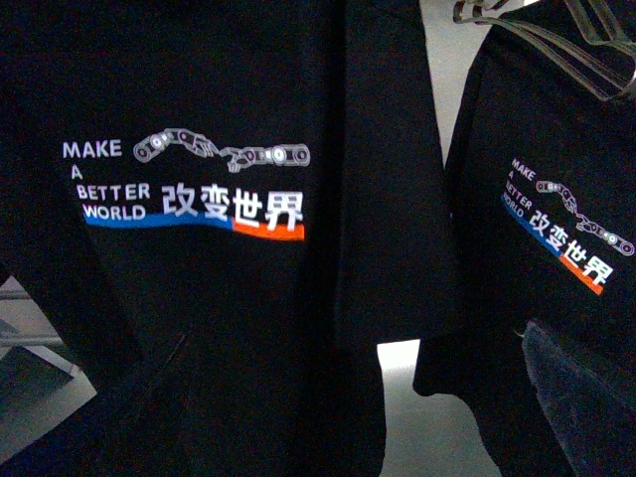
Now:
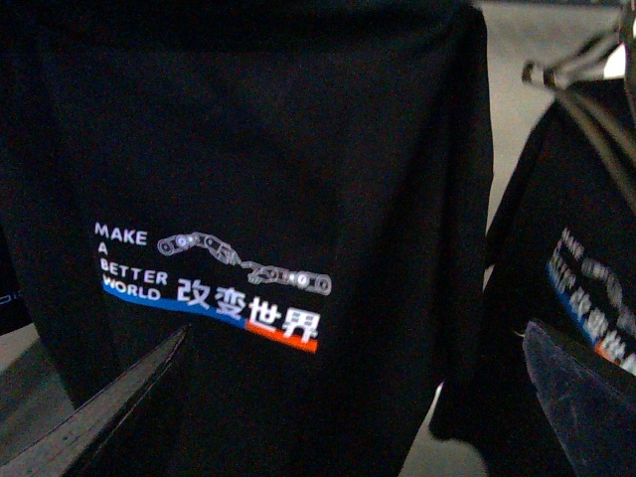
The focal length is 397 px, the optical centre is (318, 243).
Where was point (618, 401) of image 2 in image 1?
on the gripper
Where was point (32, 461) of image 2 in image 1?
on the gripper
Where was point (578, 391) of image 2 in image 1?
on the gripper
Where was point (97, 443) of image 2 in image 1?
on the gripper
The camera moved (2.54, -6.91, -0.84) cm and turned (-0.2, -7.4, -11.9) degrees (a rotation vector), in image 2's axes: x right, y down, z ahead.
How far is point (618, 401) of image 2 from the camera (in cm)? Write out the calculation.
Match in image 1: it moves with the camera, so can't triangulate
Estimated depth ≈ 7.3 cm
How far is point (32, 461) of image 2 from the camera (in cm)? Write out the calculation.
Match in image 1: it moves with the camera, so can't triangulate
Estimated depth ≈ 6.0 cm
